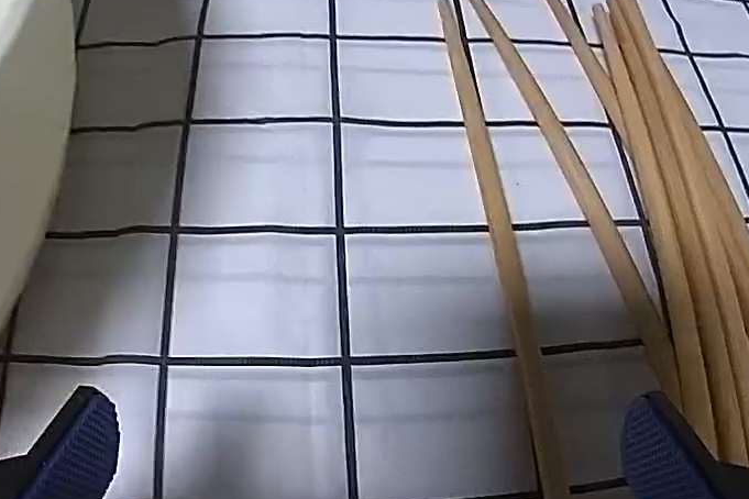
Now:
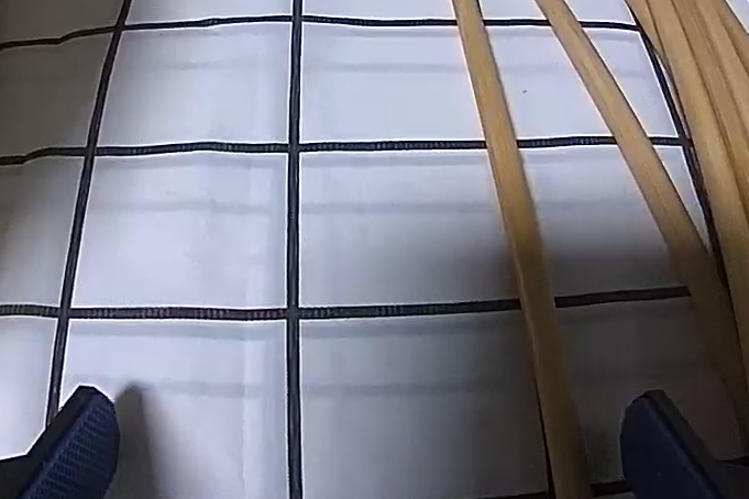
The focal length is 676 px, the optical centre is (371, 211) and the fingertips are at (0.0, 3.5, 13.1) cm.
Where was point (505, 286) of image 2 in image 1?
[504, 339]
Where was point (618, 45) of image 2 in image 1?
[593, 141]
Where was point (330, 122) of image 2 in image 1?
[367, 210]
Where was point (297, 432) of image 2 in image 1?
[352, 450]
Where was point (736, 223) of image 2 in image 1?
[680, 287]
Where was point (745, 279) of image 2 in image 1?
[685, 332]
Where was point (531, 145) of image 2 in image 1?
[523, 228]
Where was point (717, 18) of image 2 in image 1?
[676, 113]
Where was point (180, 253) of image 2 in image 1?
[255, 315]
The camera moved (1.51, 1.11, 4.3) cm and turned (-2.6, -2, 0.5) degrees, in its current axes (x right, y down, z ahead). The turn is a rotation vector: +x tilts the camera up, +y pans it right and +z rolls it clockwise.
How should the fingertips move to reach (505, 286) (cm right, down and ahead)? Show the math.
Match in image 1: (504, 339)
Lens distortion: too large to triangulate
Depth by eye ≈ 13.5 cm
Right of the camera = (x - centre x) * depth / focal length = (505 - 371) * 13.5 / 676 = 2.7 cm
Down from the camera = (y - centre y) * depth / focal length = (286 - 211) * 13.5 / 676 = 1.5 cm
Offset = (right, down, depth) - fingertips = (2.7, 1.5, 13.5) - (0.0, 3.5, 13.1) = (2.7, -2.0, 0.4) cm
Would the fingertips close on that exact spot? maybe
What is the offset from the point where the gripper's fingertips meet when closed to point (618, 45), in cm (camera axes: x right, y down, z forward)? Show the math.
Match in image 1: (593, 141)
Lens distortion: too large to triangulate
Depth by eye ≈ 16.9 cm
Right of the camera ≈ 6.6 cm
Down from the camera ≈ -4.4 cm
Offset = (right, down, depth) - fingertips = (6.6, -4.4, 16.9) - (0.0, 3.5, 13.1) = (6.6, -7.9, 3.8) cm
Would the fingertips close on that exact spot? no
